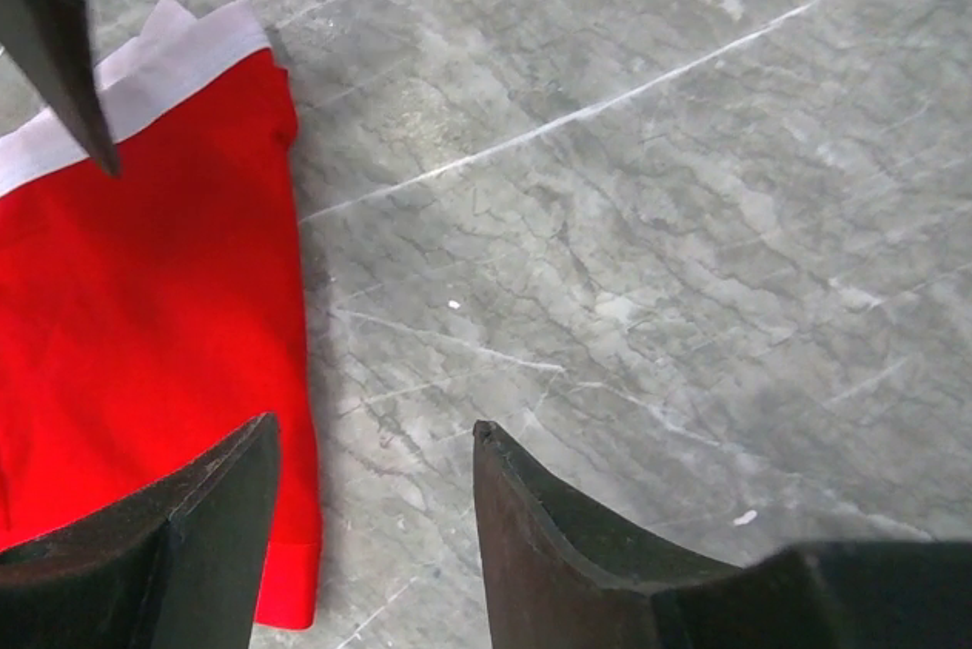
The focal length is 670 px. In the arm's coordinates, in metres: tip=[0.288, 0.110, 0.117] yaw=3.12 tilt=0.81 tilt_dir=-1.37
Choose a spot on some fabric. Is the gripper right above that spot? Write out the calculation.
Fabric: at (114, 346)
Going straight down, the gripper lands at: (448, 376)
Gap right in the picture ≈ -0.139 m
Gap up in the picture ≈ 0.010 m
Picture right, in the arm's axes = (cos(yaw), sin(yaw)) = (cos(3.12), sin(3.12)) = (-1.000, 0.022)
Picture up, in the arm's axes = (-sin(yaw), cos(yaw)) = (-0.022, -1.000)
Move = gap right × picture right + gap up × picture up = -0.139 × (-1.000, 0.022) + 0.010 × (-0.022, -1.000) = (0.139, -0.013) m
Target = tip + move = (0.288, 0.110) + (0.139, -0.013) = (0.427, 0.097) m
Distance to move = √(0.139² + (-0.013)²) = 0.140 m
Lined up (within 0.02 m)? 0.140 ≥ 0.02, so no
